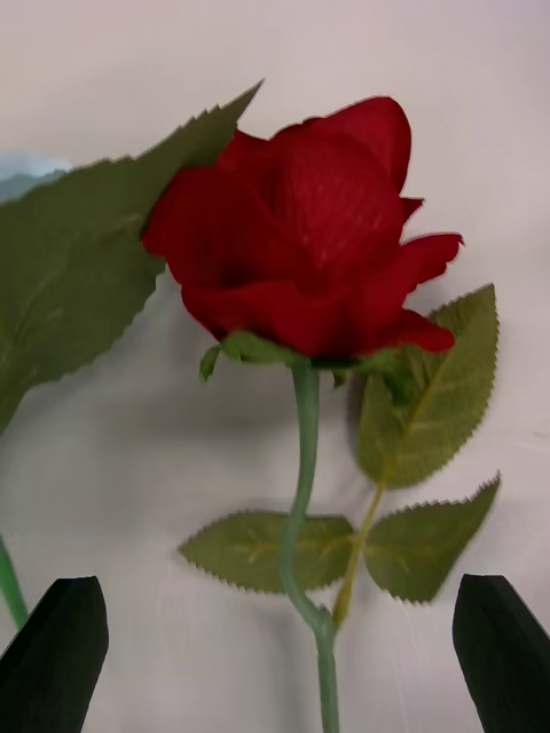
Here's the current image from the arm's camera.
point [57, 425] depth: 0.168 meters
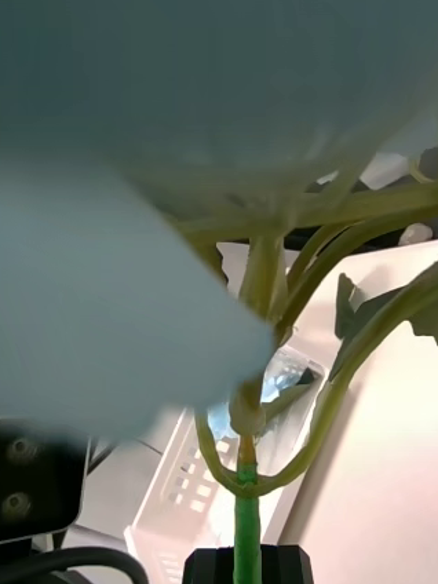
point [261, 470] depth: 0.767 meters
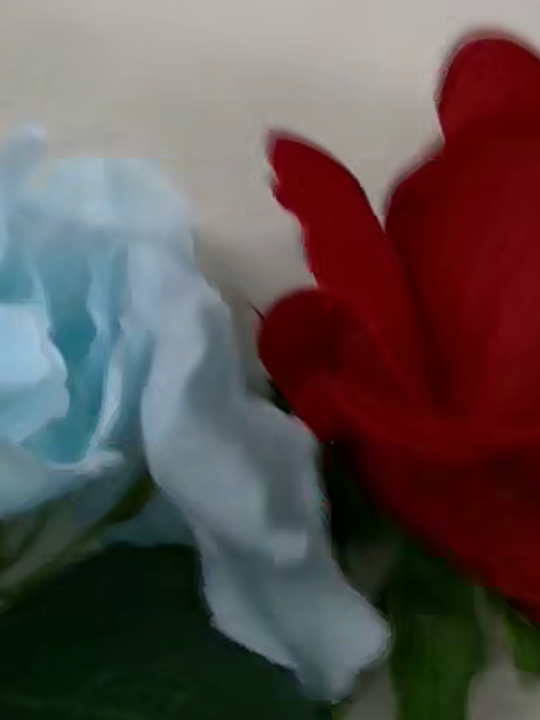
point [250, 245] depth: 0.134 meters
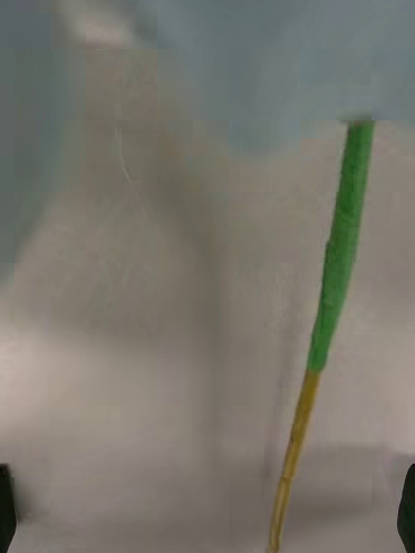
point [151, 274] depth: 0.089 meters
